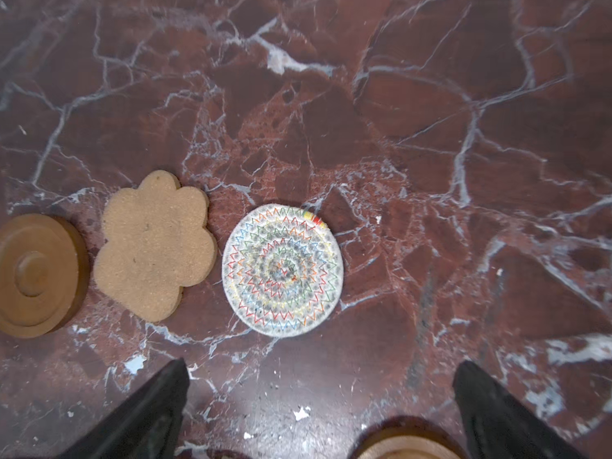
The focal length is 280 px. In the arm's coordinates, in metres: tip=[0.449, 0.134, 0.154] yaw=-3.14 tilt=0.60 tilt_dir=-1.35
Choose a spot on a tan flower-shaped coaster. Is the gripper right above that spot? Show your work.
Tan flower-shaped coaster: pixel (156, 256)
Spot straight below the gripper: (338, 301)
Error right in the image ≈ -0.166 m
Error up in the image ≈ 0.034 m
Image right, in the arm's axes = (cos(yaw), sin(yaw)) = (cos(-3.14), sin(-3.14)) = (-1.000, -0.002)
Image up, in the arm's axes = (-sin(yaw), cos(yaw)) = (0.002, -1.000)
Move = error right × image right + error up × image up = -0.166 × (-1.000, -0.002) + 0.034 × (0.002, -1.000) = (0.166, -0.034) m
Target = tip + move = (0.449, 0.134) + (0.166, -0.034) = (0.615, 0.100) m
Length of the move = √(0.166² + (-0.034)²) = 0.169 m
Lined up (within 0.02 m)? 0.169 ≥ 0.02, so no
